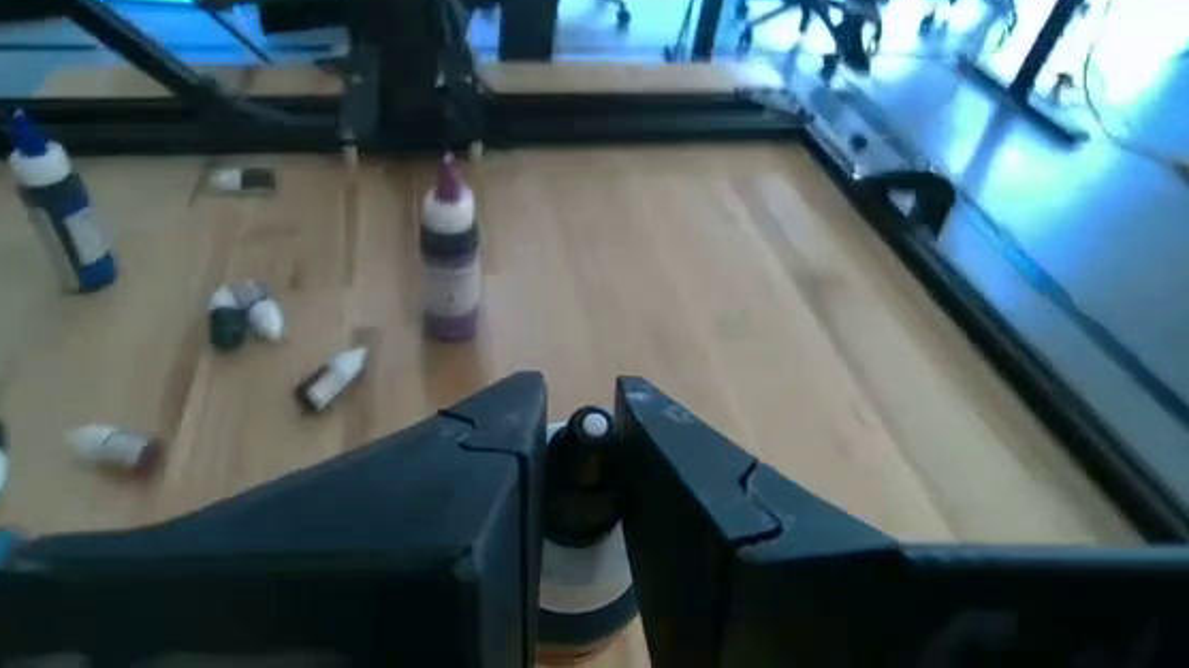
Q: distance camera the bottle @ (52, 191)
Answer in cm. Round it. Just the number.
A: 41
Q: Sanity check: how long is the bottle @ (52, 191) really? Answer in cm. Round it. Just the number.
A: 11
